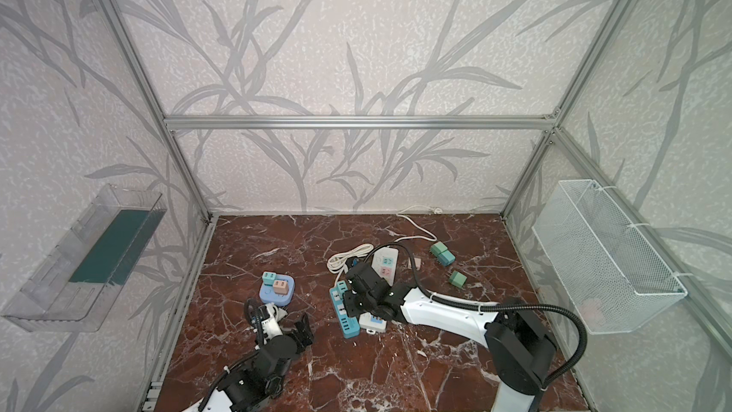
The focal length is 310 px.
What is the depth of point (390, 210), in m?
1.287
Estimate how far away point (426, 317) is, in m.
0.601
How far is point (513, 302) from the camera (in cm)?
50.5
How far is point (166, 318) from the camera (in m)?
1.017
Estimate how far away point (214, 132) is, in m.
1.017
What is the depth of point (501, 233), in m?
1.195
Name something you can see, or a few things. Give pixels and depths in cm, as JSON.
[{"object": "green cube plug", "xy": [457, 279], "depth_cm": 103.4}, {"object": "teal cube plug", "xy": [268, 278], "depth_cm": 97.2}, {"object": "pink cube plug", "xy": [280, 287], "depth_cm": 95.1}, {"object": "aluminium cage frame", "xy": [169, 123], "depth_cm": 96.4}, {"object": "green double cube plug", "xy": [443, 254], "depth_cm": 109.0}]
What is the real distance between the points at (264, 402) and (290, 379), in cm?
23.3
